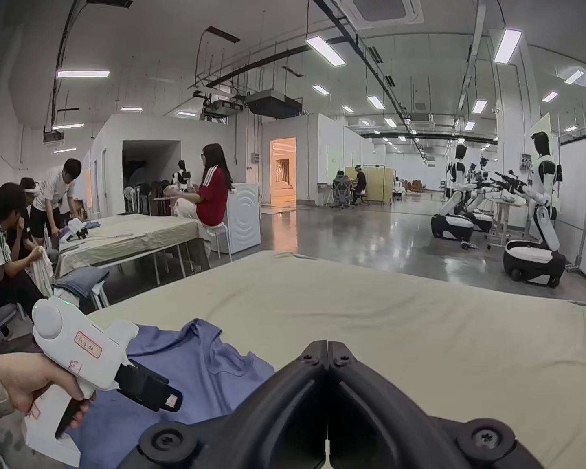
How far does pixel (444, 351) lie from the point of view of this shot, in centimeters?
41.8cm.
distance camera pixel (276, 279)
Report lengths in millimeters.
908mm.
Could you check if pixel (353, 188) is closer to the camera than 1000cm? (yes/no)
Yes.
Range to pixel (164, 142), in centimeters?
623.0cm.
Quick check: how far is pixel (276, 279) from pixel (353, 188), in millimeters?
6550mm.
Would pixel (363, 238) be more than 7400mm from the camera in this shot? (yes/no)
No.
